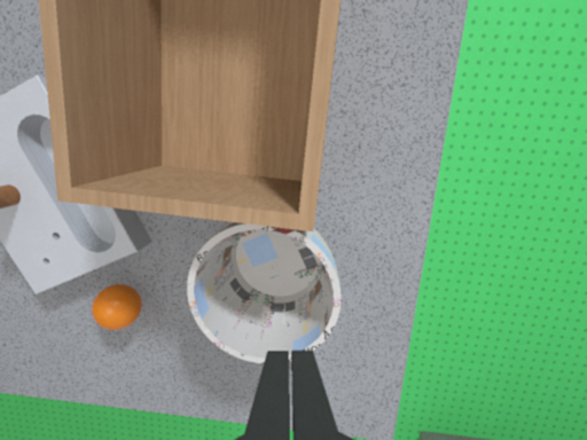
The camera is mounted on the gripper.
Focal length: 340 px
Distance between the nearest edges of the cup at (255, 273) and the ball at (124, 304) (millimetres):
64
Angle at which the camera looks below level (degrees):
74
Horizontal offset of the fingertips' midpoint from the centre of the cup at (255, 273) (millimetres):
20
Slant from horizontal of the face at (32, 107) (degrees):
0
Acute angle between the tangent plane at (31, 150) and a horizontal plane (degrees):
90
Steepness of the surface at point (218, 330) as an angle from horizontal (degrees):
87
